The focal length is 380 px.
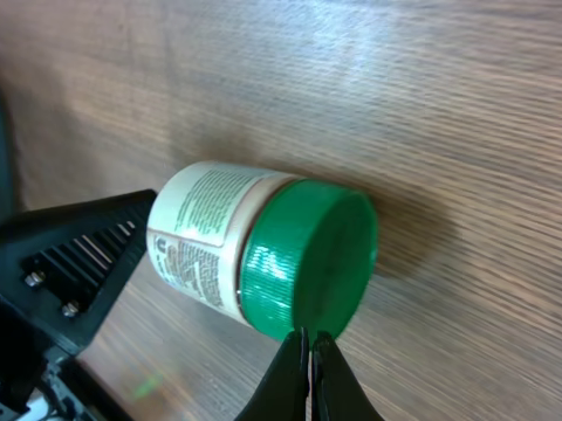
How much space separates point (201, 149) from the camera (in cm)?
23.0

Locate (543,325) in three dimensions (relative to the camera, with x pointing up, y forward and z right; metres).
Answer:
(-0.044, 0.136, 0.100)

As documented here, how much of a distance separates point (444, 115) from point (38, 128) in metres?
0.372

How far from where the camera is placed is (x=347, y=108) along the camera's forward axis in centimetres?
16.2

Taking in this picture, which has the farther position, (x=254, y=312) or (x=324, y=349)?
(x=254, y=312)

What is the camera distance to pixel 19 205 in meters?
0.467

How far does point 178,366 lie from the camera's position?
337 mm

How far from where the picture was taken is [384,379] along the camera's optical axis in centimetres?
19.3

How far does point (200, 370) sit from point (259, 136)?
21.0cm

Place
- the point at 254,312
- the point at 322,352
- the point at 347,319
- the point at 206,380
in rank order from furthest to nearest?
the point at 206,380, the point at 347,319, the point at 254,312, the point at 322,352

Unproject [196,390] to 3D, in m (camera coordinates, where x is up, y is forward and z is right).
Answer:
(-0.154, 0.330, -0.072)

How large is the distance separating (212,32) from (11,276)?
14.8cm

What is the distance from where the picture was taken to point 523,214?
0.425ft

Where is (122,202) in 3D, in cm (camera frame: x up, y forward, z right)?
(0.4, 18.9, -7.6)

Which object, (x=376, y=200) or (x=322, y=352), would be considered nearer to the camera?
(x=322, y=352)

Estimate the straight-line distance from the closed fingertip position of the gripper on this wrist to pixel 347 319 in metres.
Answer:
0.065

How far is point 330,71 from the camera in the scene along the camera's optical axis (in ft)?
0.531

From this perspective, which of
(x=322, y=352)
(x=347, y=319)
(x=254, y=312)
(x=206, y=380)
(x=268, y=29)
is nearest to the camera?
(x=322, y=352)

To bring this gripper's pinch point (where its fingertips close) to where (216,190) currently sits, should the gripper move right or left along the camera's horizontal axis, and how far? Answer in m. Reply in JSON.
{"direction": "left", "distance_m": 0.032}

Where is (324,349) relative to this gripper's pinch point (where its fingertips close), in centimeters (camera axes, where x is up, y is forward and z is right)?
(0.6, -1.6, 0.2)

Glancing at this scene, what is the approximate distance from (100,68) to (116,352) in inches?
11.60

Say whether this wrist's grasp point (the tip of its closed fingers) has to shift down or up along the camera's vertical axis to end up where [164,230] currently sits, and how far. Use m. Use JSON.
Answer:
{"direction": "up", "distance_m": 0.026}

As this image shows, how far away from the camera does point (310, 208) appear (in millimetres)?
131

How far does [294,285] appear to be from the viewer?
123 millimetres

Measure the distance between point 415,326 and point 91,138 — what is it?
0.276 metres

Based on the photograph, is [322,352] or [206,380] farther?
[206,380]
